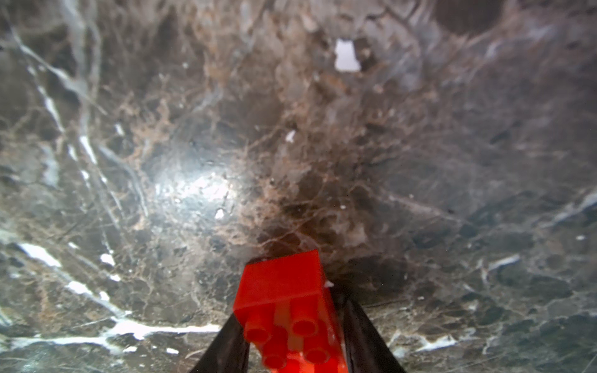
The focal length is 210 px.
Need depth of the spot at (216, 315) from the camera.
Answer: ~10.5 centimetres.
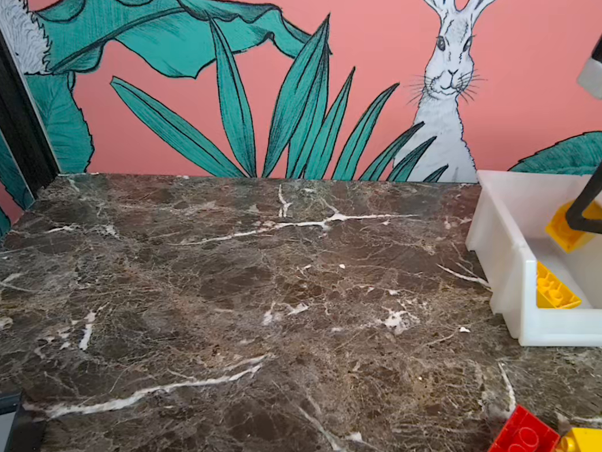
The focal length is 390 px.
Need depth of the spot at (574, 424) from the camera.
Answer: ~26.2 centimetres.
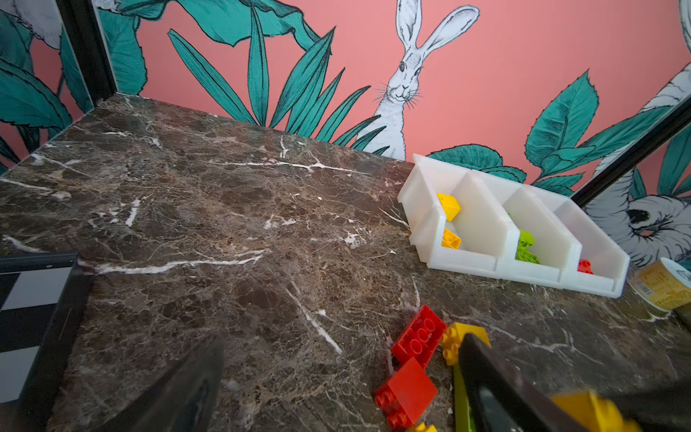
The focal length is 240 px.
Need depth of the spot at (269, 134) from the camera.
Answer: ~46.5 centimetres.
